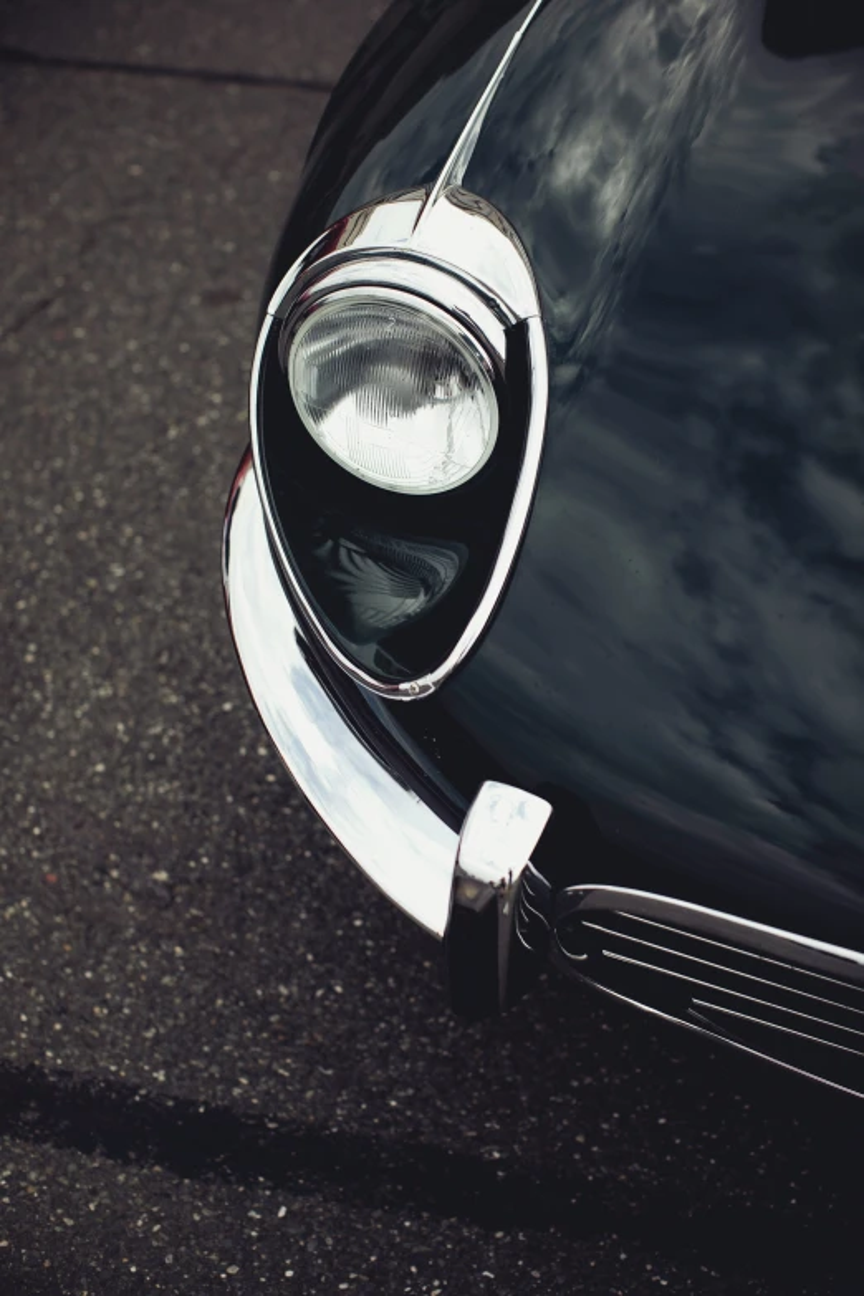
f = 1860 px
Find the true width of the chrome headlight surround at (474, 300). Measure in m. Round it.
Probably around 0.2 m.
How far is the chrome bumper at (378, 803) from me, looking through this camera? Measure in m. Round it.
About 1.5 m from the camera.
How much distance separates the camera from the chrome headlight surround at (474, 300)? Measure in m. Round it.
The chrome headlight surround at (474, 300) sits about 1.4 m away.
